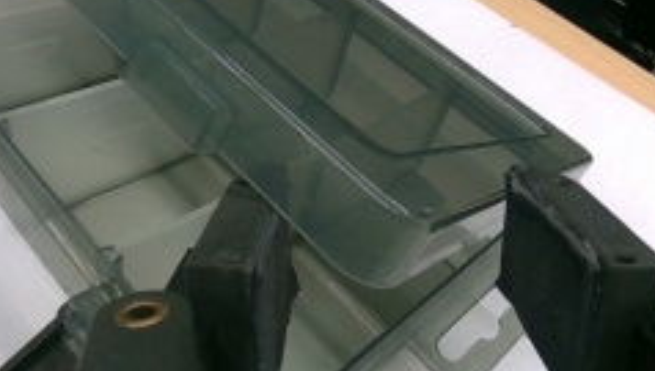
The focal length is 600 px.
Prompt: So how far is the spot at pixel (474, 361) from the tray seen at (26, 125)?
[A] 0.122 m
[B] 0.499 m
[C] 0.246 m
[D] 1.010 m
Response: A

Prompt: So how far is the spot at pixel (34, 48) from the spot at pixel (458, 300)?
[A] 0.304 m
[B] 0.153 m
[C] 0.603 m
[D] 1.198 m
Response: B

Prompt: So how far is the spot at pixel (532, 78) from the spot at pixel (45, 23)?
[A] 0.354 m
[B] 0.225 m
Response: B

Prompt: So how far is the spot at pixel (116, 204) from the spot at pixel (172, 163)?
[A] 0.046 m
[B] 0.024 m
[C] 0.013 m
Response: B

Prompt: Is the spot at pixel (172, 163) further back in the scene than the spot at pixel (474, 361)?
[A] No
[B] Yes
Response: B

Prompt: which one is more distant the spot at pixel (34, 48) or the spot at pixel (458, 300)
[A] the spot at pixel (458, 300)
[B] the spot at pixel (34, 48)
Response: B

